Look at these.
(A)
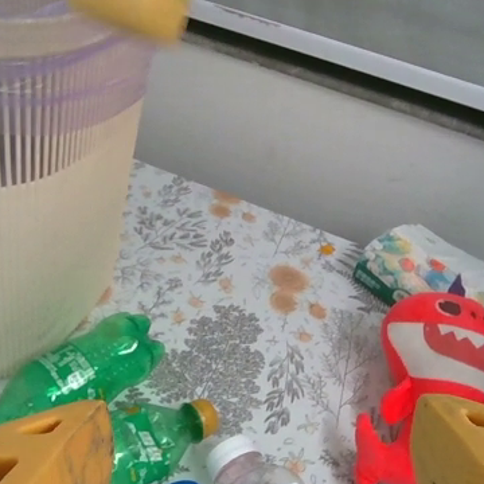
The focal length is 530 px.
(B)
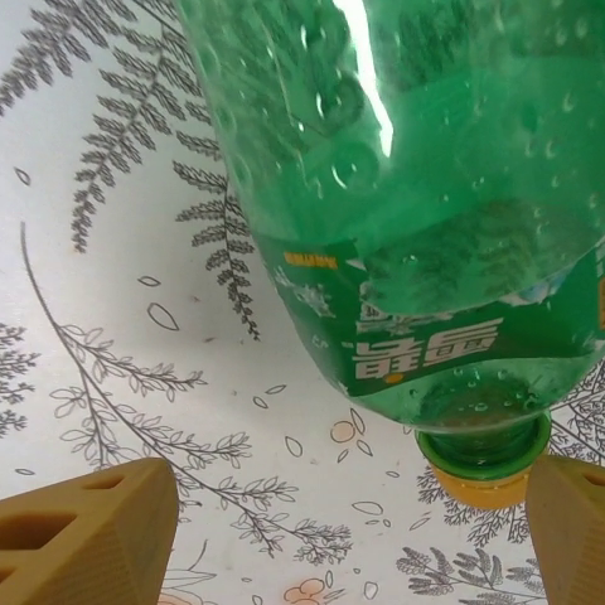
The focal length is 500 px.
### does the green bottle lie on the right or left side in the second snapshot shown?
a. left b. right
b

